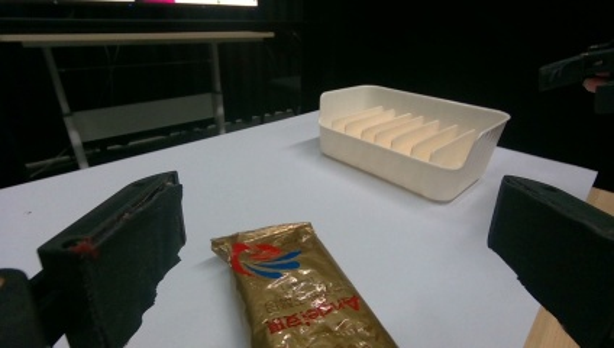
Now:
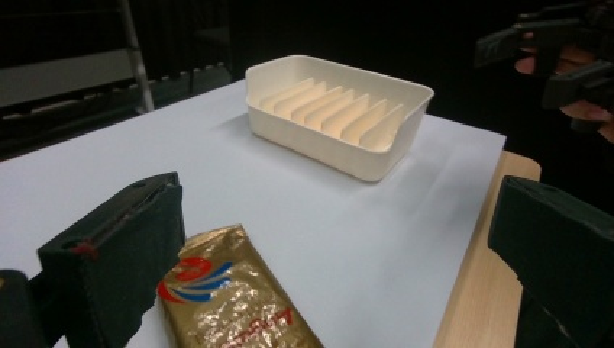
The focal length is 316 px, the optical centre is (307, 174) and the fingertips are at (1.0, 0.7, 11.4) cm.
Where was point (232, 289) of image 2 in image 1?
[300, 272]
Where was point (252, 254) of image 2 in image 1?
[320, 248]
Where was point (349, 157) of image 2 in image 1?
[418, 174]
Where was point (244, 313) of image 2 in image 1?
[311, 293]
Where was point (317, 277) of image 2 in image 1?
[384, 279]
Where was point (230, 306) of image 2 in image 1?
[299, 285]
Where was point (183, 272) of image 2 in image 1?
[255, 253]
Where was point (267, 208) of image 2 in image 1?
[334, 215]
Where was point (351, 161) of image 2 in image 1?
[420, 179]
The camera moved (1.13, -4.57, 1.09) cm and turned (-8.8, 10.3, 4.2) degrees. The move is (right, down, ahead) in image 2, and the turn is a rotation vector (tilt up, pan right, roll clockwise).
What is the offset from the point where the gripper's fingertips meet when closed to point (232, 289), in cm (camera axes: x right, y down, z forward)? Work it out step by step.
Same point in image 1: (300, 272)
Lens distortion: small
Without the rotation = (300, 272) rotated by (8.8, -10.3, -4.2) degrees = (249, 224)
Shift in y = 224 - 289 = -65 px
Pixels from centre = 224 - 174 = 50 px
Depth = (focal length * move down - pixels from centre * move ahead) / shift = (316 * (-4.57) - 50 * 1.09) / (-65) = (-1444.12 - 54.5) / (-65) = -1498.62 / (-65) = 23.1 cm
Right of the camera = (x - centre x) * depth / focal length = (232 - 307) * 23.1 / 316 = -5.5 cm
Down from the camera = (y - centre y) * depth / focal length = (289 - 174) * 23.1 / 316 = 8.4 cm
Offset = (right, down, depth) - fingertips = (-5.5, 8.4, 23.1) - (1.0, 0.7, 11.4) = (-6.5, 7.7, 11.7) cm
If I closed now, would that point be between the fingertips? no
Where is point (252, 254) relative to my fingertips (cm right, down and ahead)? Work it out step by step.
Same point in image 1: (320, 248)
Lens distortion: small
Without the rotation = (320, 248) rotated by (8.8, -10.3, -4.2) degrees = (267, 199)
Shift in y = 199 - 254 = -55 px
Pixels from centre = 199 - 174 = 25 px
Depth = (focal length * move down - pixels from centre * move ahead) / shift = (316 * (-4.57) - 25 * 1.09) / (-55) = (-1444.12 - 27.25) / (-55) = -1471.37 / (-55) = 26.8 cm
Right of the camera = (x - centre x) * depth / focal length = (252 - 307) * 26.8 / 316 = -4.7 cm
Down from the camera = (y - centre y) * depth / focal length = (254 - 174) * 26.8 / 316 = 6.8 cm
Offset = (right, down, depth) - fingertips = (-4.7, 6.8, 26.8) - (1.0, 0.7, 11.4) = (-5.7, 6.1, 15.4) cm
If I closed now, would that point be between the fingertips? no
